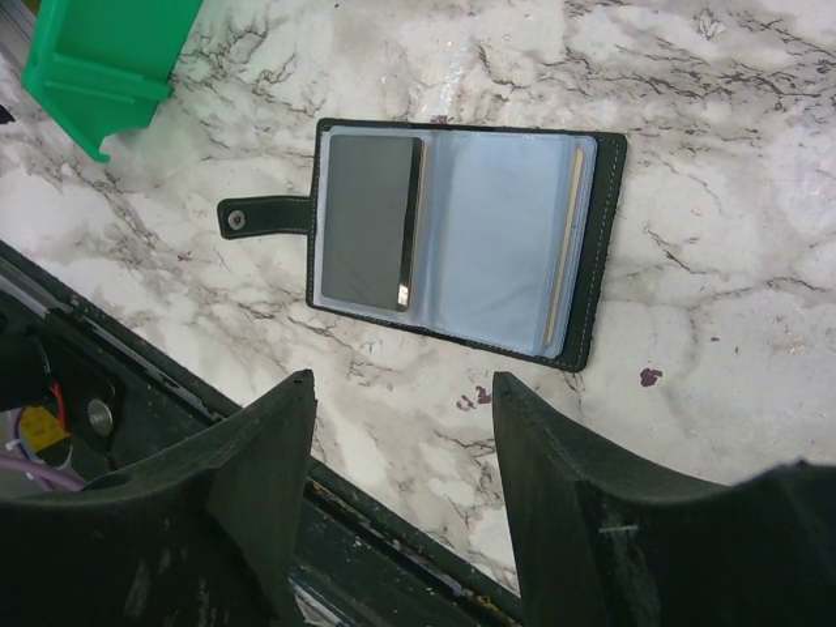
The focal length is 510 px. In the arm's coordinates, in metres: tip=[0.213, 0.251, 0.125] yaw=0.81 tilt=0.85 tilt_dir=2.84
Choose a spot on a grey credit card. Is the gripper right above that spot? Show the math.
Grey credit card: at (372, 186)
Going straight down, the gripper lands at: (507, 333)
Offset right in the image ≈ -0.070 m
Offset up in the image ≈ 0.072 m
Image right, in the arm's axes = (cos(yaw), sin(yaw)) = (cos(0.81), sin(0.81)) = (0.689, 0.724)
Image up, in the arm's axes = (-sin(yaw), cos(yaw)) = (-0.724, 0.689)
Move = offset right × image right + offset up × image up = -0.070 × (0.689, 0.724) + 0.072 × (-0.724, 0.689) = (-0.100, -0.001) m
New position = tip + move = (0.213, 0.251) + (-0.100, -0.001) = (0.113, 0.250) m
Distance to move = √((-0.100)² + (-0.001)²) = 0.100 m
Lined up (within 0.02 m)? 0.100 ≥ 0.02, so no
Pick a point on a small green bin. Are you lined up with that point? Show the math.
Small green bin: at (102, 55)
Going straight down, the gripper lands at: (507, 333)
Offset right in the image ≈ -0.212 m
Offset up in the image ≈ 0.147 m
Image right, in the arm's axes = (cos(yaw), sin(yaw)) = (cos(0.81), sin(0.81)) = (0.689, 0.724)
Image up, in the arm's axes = (-sin(yaw), cos(yaw)) = (-0.724, 0.689)
Move = offset right × image right + offset up × image up = -0.212 × (0.689, 0.724) + 0.147 × (-0.724, 0.689) = (-0.252, -0.052) m
New position = tip + move = (0.213, 0.251) + (-0.252, -0.052) = (-0.039, 0.199) m
Distance to move = √((-0.252)² + (-0.052)²) = 0.257 m
Lined up (within 0.02 m)? 0.257 ≥ 0.02, so no
